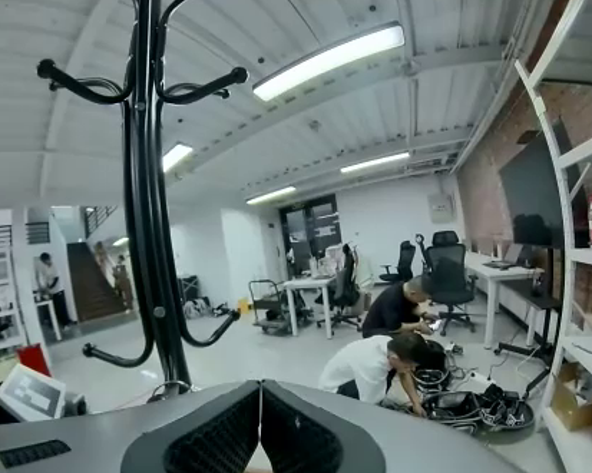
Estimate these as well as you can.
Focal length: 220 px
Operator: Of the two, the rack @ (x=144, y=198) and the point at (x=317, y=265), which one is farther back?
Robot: the point at (x=317, y=265)
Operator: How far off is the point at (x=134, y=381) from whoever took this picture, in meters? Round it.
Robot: 1.60 meters
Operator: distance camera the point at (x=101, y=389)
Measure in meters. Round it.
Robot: 1.37 meters
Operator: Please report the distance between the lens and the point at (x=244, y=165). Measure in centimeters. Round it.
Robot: 391 centimeters
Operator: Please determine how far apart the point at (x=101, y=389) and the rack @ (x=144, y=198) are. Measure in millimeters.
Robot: 2765 millimeters
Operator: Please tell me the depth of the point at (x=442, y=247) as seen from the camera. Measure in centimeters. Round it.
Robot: 269 centimeters
